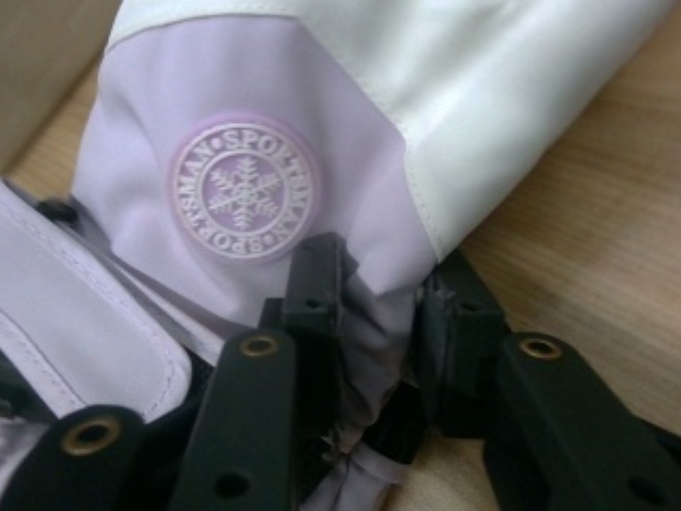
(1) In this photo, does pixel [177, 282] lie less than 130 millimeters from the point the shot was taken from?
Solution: Yes
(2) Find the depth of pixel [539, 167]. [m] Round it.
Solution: Roughly 0.12 meters
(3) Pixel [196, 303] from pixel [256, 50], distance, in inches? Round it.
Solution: Roughly 2 inches
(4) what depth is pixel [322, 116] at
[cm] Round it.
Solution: Roughly 9 centimeters
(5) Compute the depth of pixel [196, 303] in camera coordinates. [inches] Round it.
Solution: Roughly 4 inches
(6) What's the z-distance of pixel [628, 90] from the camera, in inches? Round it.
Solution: Roughly 5 inches
